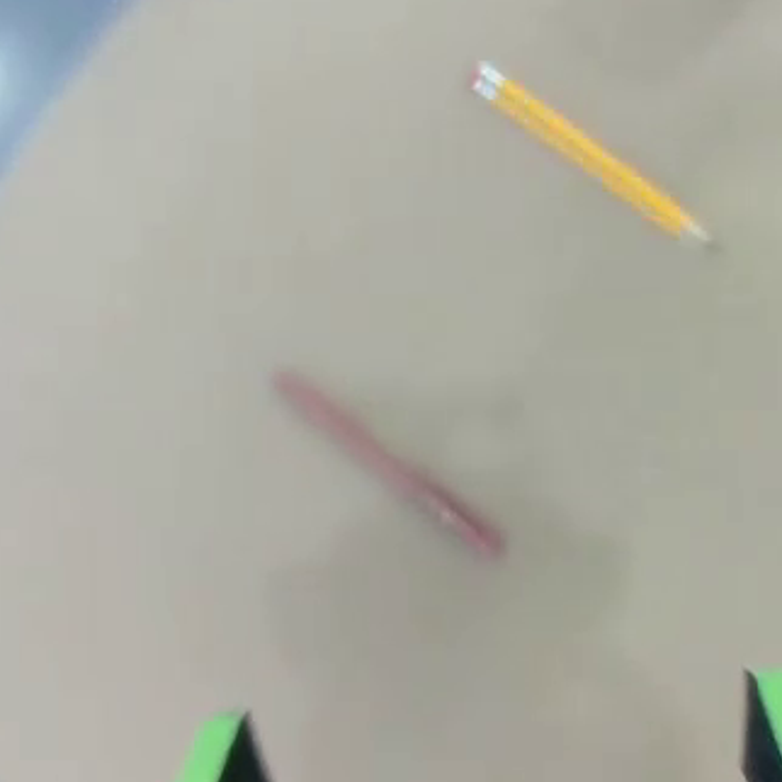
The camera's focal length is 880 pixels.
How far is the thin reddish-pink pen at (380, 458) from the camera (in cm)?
44.2
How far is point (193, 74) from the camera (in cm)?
43.6
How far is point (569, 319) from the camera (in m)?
0.434
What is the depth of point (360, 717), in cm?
43.7
